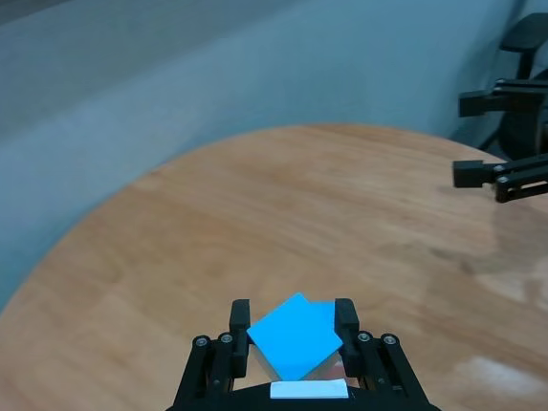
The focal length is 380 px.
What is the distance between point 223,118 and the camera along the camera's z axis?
54.3cm

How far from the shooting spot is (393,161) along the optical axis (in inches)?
17.46

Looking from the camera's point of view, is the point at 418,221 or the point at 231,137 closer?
the point at 418,221

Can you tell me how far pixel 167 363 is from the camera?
30.6cm

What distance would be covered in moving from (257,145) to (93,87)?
20.6 cm

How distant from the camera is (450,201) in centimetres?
38.8

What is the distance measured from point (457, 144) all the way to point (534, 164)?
0.237 meters

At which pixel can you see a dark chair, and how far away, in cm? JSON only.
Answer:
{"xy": [532, 34], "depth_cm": 95.1}

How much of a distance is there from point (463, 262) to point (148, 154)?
38.3 centimetres

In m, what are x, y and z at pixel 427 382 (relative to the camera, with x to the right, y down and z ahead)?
(0.112, 0.129, 0.270)

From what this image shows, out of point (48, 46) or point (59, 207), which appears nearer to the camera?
point (48, 46)

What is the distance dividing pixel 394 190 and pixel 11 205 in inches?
16.27

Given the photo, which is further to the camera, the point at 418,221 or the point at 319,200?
the point at 319,200

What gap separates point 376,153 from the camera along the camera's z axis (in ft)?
1.502

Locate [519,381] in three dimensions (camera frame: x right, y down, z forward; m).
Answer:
(0.173, 0.124, 0.263)

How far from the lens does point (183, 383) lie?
0.126 m

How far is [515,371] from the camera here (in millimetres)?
268

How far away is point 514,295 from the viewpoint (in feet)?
1.009
